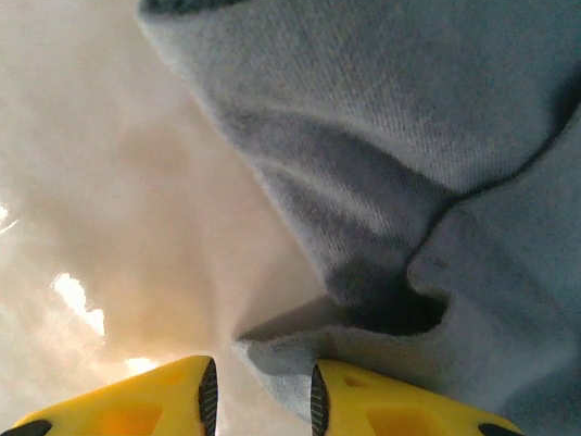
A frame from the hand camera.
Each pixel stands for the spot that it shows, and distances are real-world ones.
Can you measure the spot at pixel [493, 198] to the spot at pixel [558, 138]?
Answer: 0.6 inches
I'd like to know the distance between the spot at pixel [340, 164] and the spot at pixel [487, 351].
(1) 0.9 inches
(2) 4.3 inches
(3) 2.0 inches
Answer: 3
Depth to the spot at pixel [493, 198], please.
(1) 2.0 inches
(2) 6.2 inches
(3) 3.6 inches
Answer: 3
is the camera less than 1.4 inches away from the spot at pixel [50, 246]
(1) Yes
(2) No
Answer: 2
What's the depth of the spot at pixel [278, 273] in this frame?
(1) 2.7 inches
(2) 3.9 inches
(3) 5.8 inches
Answer: 2
How far away does the spot at pixel [487, 351] sit from the point where this was shot?
(1) 3.6 inches
(2) 2.2 inches
(3) 5.8 inches
(4) 1.4 inches
Answer: 1
